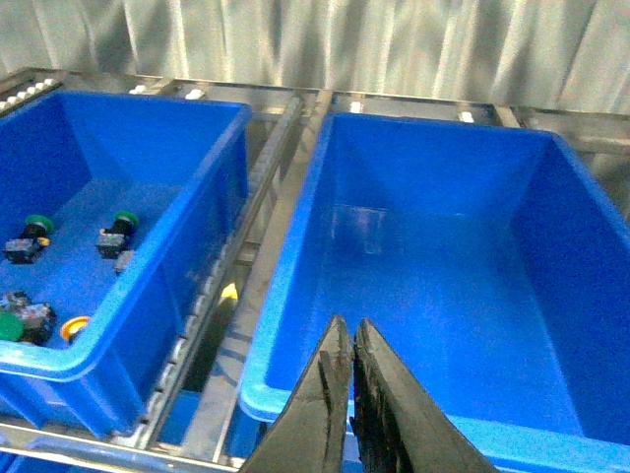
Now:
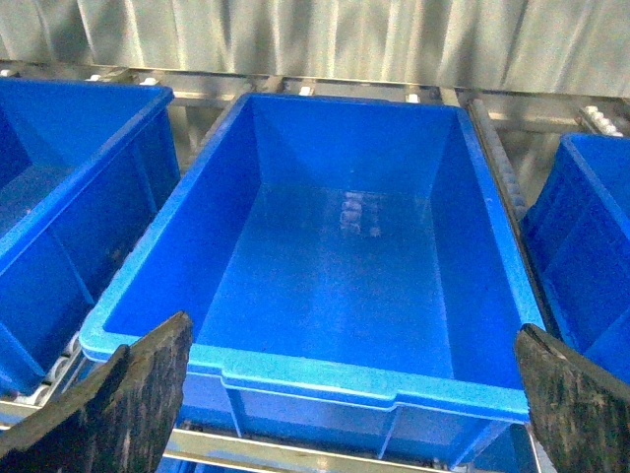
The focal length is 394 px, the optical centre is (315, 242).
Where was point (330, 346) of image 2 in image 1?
hidden
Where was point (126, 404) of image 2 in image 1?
on the gripper
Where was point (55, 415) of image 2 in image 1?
on the gripper
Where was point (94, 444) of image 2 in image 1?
on the gripper
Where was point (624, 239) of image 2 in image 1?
out of view
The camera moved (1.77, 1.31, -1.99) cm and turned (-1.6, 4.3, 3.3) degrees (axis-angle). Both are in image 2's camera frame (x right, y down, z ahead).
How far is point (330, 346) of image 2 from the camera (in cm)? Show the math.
Match in image 1: hidden, so can't triangulate
Depth by eye ≈ 48.2 cm
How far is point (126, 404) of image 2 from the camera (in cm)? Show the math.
Match in image 1: it moves with the camera, so can't triangulate
Depth by eye ≈ 7.2 cm
